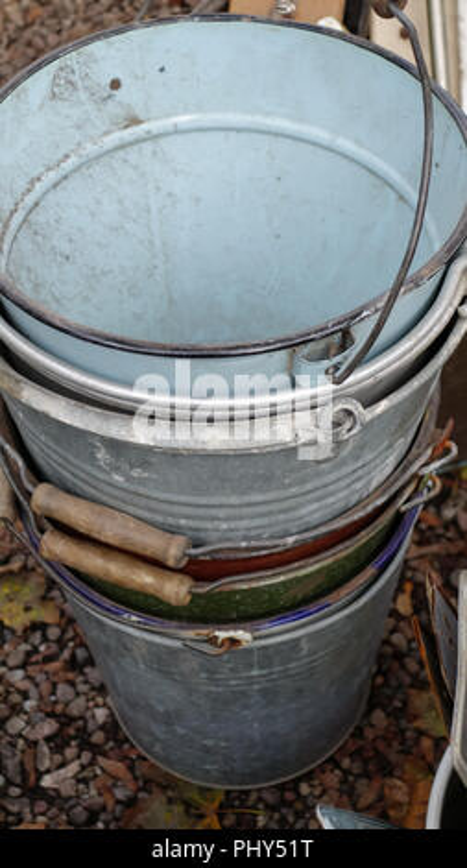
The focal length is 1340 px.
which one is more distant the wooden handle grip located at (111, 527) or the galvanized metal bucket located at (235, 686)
The galvanized metal bucket.
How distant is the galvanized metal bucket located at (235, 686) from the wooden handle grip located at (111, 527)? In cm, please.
About 23.9cm.
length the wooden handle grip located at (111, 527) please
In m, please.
About 0.111m.
